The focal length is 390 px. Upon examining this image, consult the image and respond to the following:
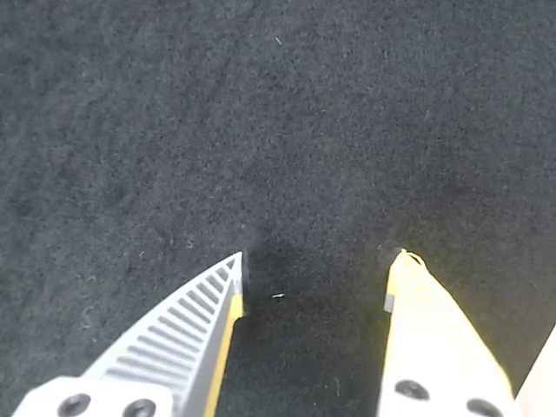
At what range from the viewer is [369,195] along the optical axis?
0.490 ft

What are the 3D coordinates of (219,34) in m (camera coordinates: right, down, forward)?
(-0.018, -0.063, 0.148)

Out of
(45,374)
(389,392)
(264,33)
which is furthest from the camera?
(264,33)

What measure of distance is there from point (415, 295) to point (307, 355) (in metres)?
0.051

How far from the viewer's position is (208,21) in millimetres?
148

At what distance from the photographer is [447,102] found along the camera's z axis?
157 mm

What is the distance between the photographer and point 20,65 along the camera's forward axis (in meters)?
0.138

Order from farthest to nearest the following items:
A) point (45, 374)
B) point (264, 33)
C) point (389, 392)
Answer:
point (264, 33)
point (45, 374)
point (389, 392)

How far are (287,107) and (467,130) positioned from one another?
0.236 ft

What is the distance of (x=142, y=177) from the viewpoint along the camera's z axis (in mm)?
140

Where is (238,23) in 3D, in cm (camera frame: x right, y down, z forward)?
(-1.1, -6.8, 14.9)

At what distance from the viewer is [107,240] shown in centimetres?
13.7

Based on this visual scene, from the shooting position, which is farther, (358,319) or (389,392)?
(358,319)

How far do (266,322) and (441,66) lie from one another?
120mm

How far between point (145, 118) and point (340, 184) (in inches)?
2.96

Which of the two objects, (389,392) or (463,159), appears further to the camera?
(463,159)

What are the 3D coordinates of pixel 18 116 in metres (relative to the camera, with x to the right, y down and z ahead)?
(-0.086, -0.030, 0.137)

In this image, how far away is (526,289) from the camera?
154 millimetres

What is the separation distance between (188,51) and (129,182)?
53mm

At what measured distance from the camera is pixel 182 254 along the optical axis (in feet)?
0.456

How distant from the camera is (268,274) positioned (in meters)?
0.142

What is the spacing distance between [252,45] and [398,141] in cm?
6.6

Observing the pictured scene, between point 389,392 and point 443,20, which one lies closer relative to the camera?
point 389,392
